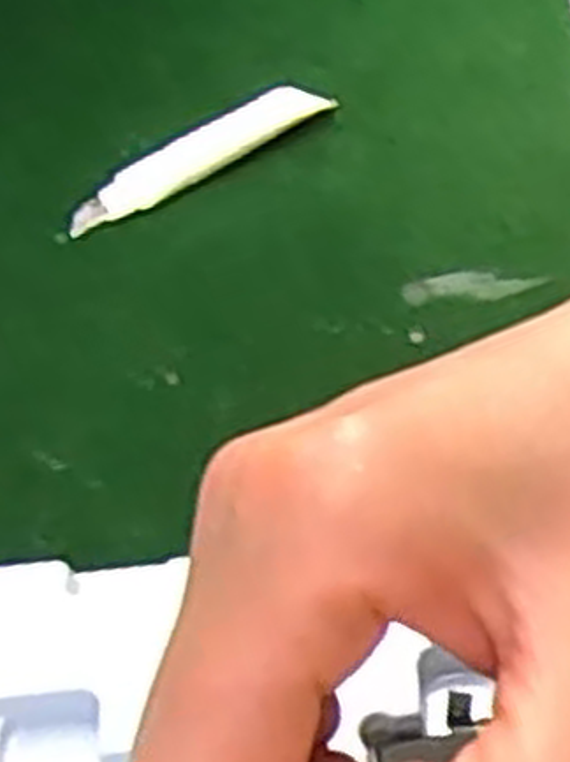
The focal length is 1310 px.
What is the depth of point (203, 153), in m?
0.42
